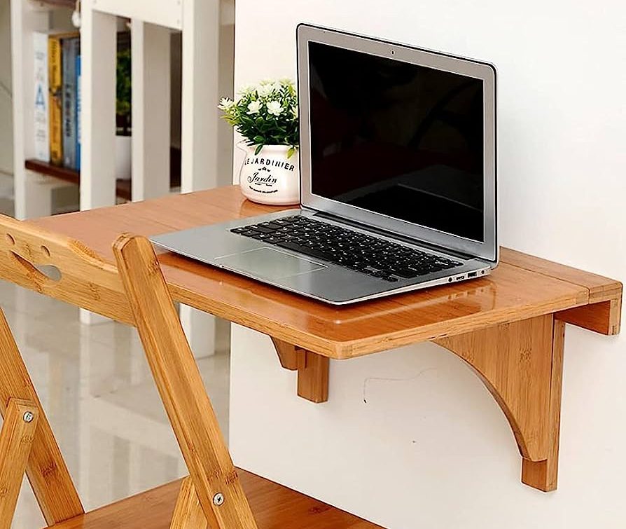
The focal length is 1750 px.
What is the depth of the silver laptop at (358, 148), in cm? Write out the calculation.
Opposite edges: (150, 240), (498, 237)
Physical span ≈ 37.2 cm
Span in the image = sqrt((498 - 150)^2 + (240 - 237)^2) = 348 px
Distance = focal length * physical span / span in the image = 1750 * 37.2 / 348 = 187.1 cm
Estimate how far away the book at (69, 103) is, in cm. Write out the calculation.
Opposite edges: (71, 37), (70, 168)
Physical span ≈ 32.7 cm
Span in the image = sqrt((71 - 70)^2 + (168 - 37)^2) = 131 px
Distance = focal length * physical span / span in the image = 1750 * 32.7 / 131 = 436.8 cm
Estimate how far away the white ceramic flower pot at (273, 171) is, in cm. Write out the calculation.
Opposite edges: (239, 175), (299, 175)
Physical span ≈ 7.4 cm
Span in the image = 299 - 239 = 60 px
Distance = focal length * physical span / span in the image = 1750 * 7.4 / 60 = 215.8 cm
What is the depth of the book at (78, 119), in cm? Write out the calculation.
Opposite edges: (79, 53), (78, 170)
Physical span ≈ 29.1 cm
Span in the image = sqrt((79 - 78)^2 + (170 - 53)^2) = 117 px
Distance = focal length * physical span / span in the image = 1750 * 29.1 / 117 = 435.3 cm
